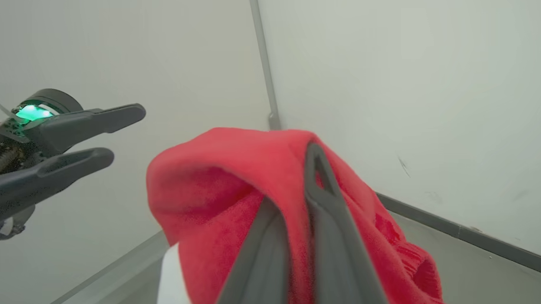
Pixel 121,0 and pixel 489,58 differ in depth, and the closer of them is pixel 489,58.
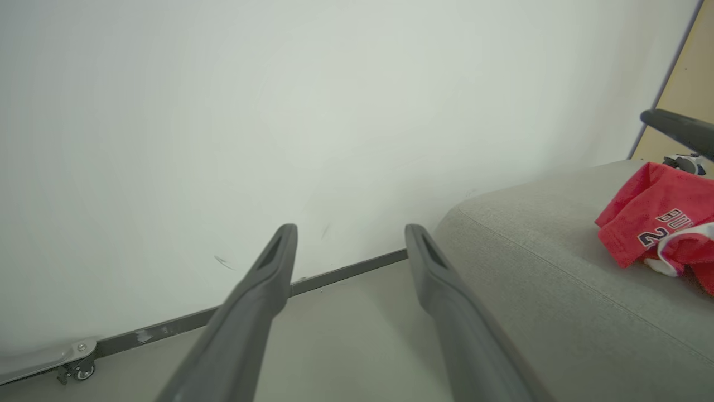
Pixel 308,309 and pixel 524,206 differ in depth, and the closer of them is pixel 524,206.
